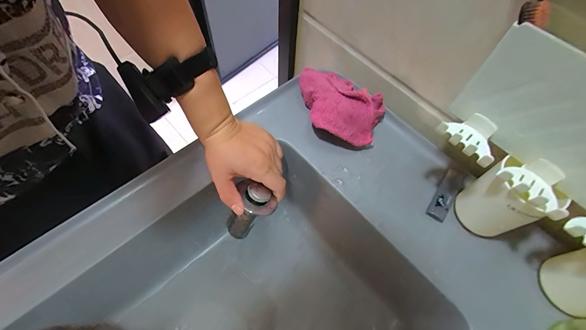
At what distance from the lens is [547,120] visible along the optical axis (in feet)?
0.795

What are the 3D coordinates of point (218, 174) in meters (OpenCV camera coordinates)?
(-0.091, 0.012, 0.350)

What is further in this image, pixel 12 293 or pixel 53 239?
pixel 53 239

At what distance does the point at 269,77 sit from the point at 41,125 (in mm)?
1444

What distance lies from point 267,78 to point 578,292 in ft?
5.084

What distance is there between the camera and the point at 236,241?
46.6 cm

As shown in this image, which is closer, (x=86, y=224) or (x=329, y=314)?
(x=86, y=224)

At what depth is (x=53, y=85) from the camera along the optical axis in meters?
0.265

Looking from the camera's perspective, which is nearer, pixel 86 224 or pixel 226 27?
pixel 86 224

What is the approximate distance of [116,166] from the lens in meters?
0.457

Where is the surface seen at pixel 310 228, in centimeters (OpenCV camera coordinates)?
(2.8, 10.4, 46.8)

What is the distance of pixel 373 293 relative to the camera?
41.7 cm

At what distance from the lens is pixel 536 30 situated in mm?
215

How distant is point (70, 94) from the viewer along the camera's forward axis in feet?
0.913

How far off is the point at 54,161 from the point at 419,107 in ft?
1.474

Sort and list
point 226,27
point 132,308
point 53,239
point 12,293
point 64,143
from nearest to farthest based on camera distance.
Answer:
point 64,143 < point 12,293 < point 53,239 < point 132,308 < point 226,27

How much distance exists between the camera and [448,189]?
0.365m

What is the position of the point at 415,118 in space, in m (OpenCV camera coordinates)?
(0.183, -0.069, 0.427)

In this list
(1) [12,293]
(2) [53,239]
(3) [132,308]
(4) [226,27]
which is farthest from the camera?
(4) [226,27]

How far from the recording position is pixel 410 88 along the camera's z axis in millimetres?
405

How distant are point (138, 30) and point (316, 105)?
22.2 cm

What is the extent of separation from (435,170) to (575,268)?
0.541 ft

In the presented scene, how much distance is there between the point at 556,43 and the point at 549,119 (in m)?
0.064
